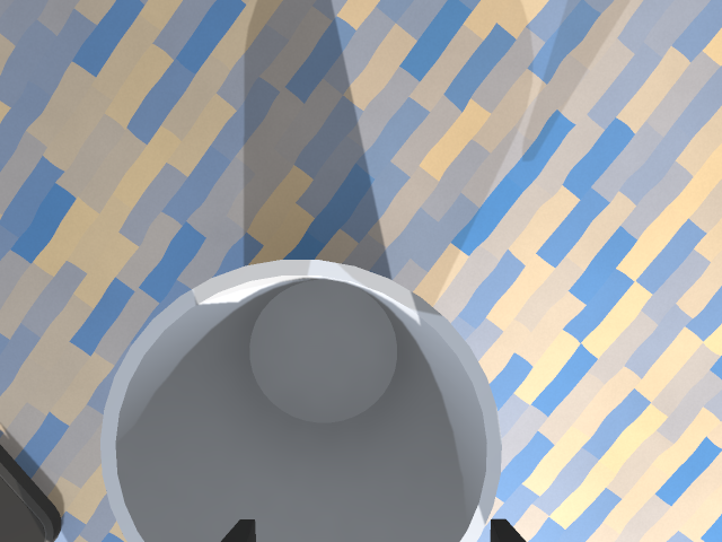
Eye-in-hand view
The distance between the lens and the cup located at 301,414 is 18 cm.
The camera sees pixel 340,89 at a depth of 17 cm.
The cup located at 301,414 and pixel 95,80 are 13 cm apart.
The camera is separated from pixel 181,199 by 17 cm.
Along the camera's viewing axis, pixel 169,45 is 16 cm out.
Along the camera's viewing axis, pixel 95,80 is 17 cm out.
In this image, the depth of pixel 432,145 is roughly 17 cm.
